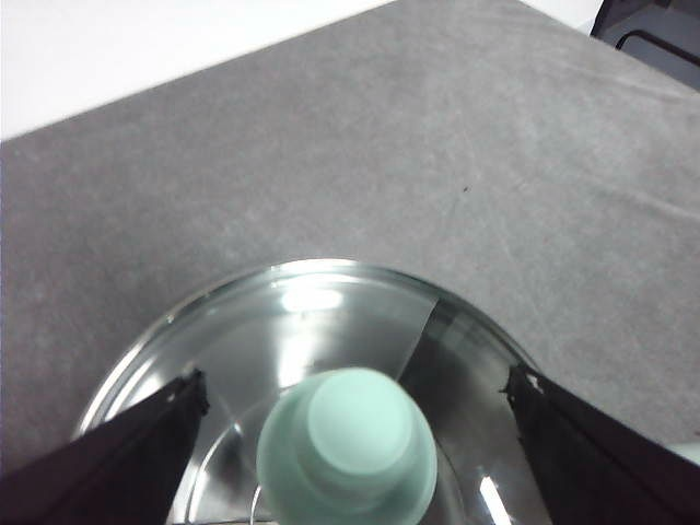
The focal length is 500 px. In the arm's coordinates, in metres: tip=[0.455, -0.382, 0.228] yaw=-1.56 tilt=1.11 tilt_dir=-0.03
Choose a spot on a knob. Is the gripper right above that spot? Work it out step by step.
Knob: pixel (347, 445)
Going straight down, the gripper lands at: (361, 390)
Gap right in the picture ≈ -0.003 m
Gap up in the picture ≈ -0.013 m
Picture right, in the arm's axes = (cos(yaw), sin(yaw)) = (cos(-1.56), sin(-1.56)) = (0.011, -1.000)
Picture up, in the arm's axes = (-sin(yaw), cos(yaw)) = (1.000, 0.011)
Move = gap right × picture right + gap up × picture up = -0.003 × (0.011, -1.000) + (-0.013) × (1.000, 0.011) = (-0.013, 0.003) m
New position = tip + move = (0.455, -0.382) + (-0.013, 0.003) = (0.442, -0.379) m
Length of the move = √((-0.013)² + 0.003²) = 0.013 m
Lined up (within 0.02 m)? 0.013 < 0.02, so yes
